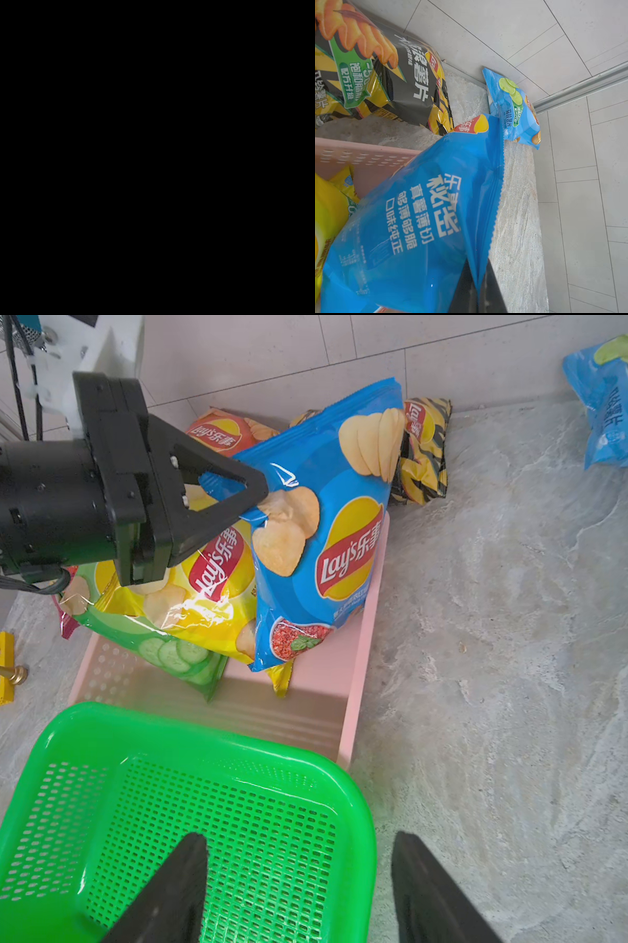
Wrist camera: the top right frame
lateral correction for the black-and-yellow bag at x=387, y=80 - left
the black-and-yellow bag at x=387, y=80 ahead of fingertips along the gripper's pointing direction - 0.151m
